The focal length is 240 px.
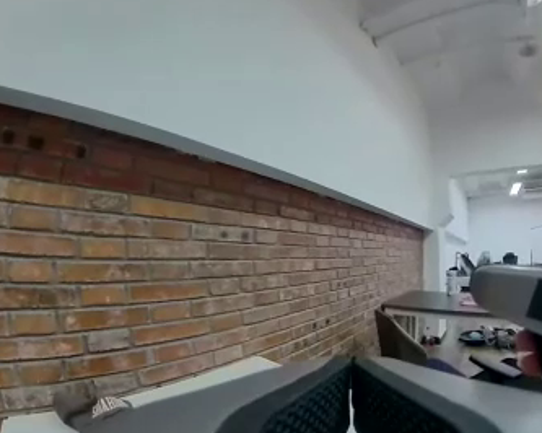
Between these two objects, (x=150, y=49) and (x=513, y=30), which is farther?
(x=513, y=30)

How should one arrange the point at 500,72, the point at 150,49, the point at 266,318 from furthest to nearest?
1. the point at 500,72
2. the point at 266,318
3. the point at 150,49

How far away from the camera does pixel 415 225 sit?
6.847 feet

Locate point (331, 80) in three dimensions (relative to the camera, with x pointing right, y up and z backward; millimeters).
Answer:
(275, 709, -1172)

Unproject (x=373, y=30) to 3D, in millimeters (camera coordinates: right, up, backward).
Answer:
(687, 1470, -1558)

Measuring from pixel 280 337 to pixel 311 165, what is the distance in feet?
2.39

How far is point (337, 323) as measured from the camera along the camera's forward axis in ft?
4.06

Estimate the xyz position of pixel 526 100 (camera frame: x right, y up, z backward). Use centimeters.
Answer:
(292.0, 155.0, -180.6)

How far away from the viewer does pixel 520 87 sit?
186.9 cm

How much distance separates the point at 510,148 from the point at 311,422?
3397 mm

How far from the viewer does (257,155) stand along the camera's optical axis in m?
0.81

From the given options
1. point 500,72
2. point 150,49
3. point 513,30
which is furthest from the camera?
point 500,72

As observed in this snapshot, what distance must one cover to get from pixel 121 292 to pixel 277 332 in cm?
60.0

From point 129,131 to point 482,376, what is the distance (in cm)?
172.8

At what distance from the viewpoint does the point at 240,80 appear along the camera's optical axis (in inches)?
31.01

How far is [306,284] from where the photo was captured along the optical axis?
111.0cm

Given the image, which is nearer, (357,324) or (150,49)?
(150,49)

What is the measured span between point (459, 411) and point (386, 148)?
1.80 metres

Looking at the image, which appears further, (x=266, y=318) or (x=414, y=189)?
(x=414, y=189)

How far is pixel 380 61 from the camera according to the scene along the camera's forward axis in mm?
1708

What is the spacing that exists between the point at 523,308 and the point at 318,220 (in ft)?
3.78

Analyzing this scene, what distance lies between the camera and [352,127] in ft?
4.19

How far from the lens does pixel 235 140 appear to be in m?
0.76
